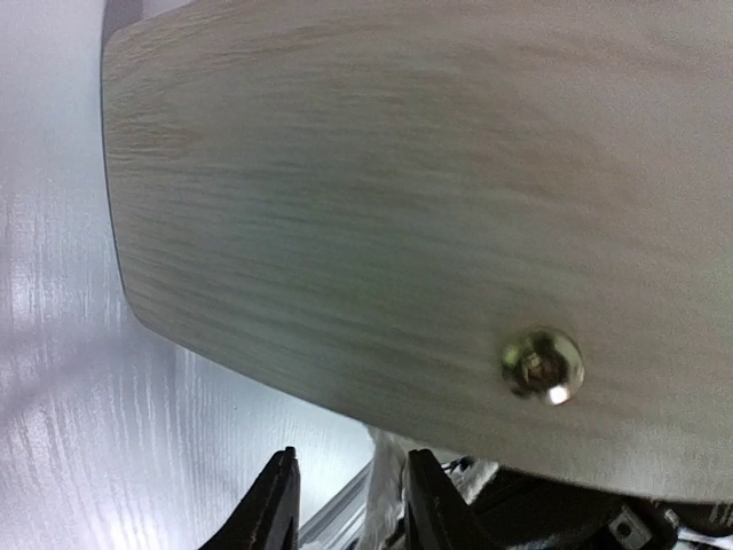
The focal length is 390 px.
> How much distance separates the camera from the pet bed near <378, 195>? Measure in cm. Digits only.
5
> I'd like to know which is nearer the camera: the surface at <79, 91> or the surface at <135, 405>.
surface at <79, 91>
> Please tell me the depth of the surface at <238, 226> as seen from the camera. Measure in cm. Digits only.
7
